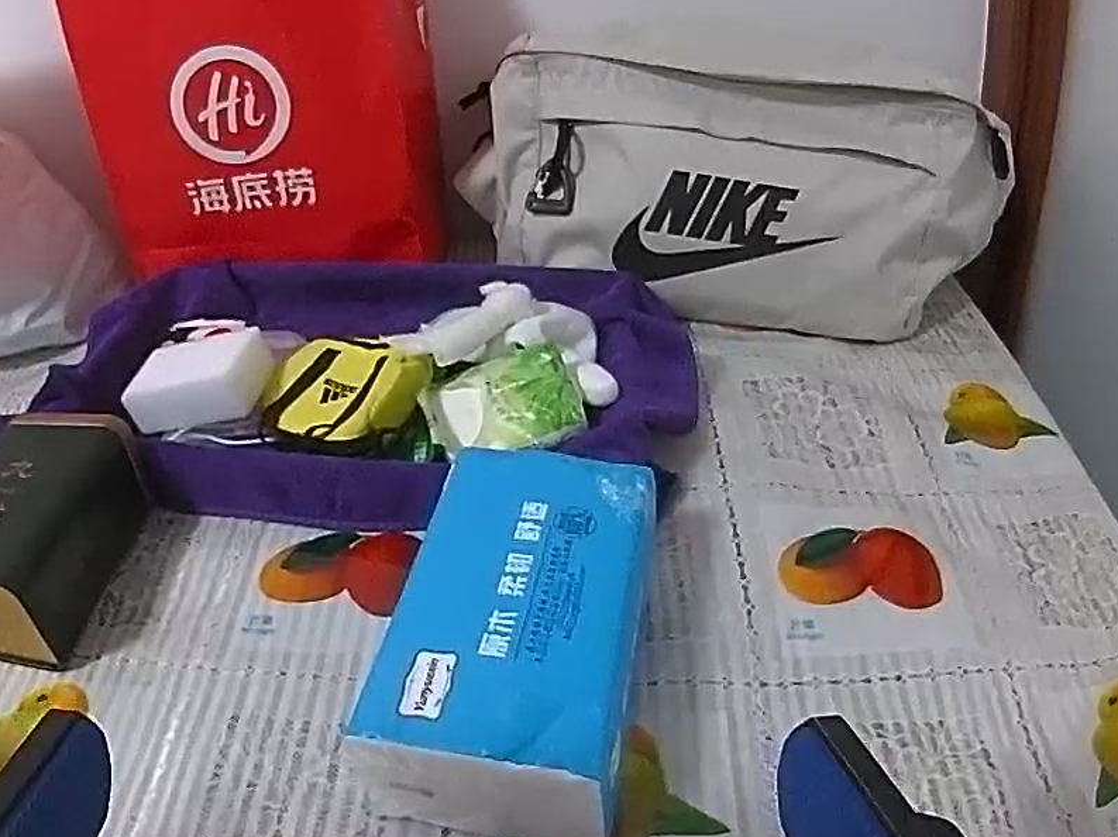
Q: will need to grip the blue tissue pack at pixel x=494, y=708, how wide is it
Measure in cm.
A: About 8.7 cm
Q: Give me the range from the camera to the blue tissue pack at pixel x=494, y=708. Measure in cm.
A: About 27.6 cm
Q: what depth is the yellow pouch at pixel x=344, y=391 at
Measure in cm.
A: About 47.1 cm
